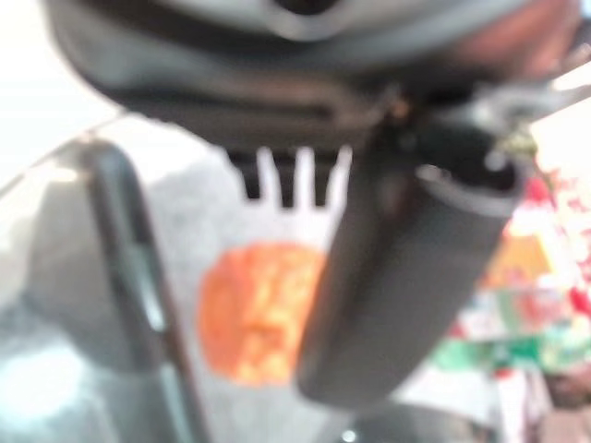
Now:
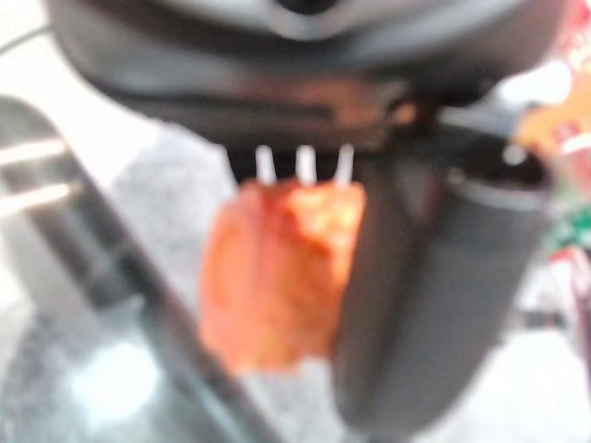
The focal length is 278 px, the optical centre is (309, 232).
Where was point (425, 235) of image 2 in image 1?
on the gripper
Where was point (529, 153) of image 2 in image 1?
on the gripper
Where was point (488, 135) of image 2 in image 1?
on the gripper
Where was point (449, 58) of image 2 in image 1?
on the gripper
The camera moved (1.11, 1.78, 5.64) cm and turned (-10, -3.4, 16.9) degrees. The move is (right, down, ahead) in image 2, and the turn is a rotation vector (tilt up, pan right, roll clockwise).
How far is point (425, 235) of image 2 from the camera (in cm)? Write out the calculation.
Same point in image 1: it moves with the camera, so can't triangulate
Estimated depth ≈ 4.2 cm
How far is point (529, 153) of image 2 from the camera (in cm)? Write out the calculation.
Same point in image 1: it moves with the camera, so can't triangulate
Estimated depth ≈ 4.2 cm
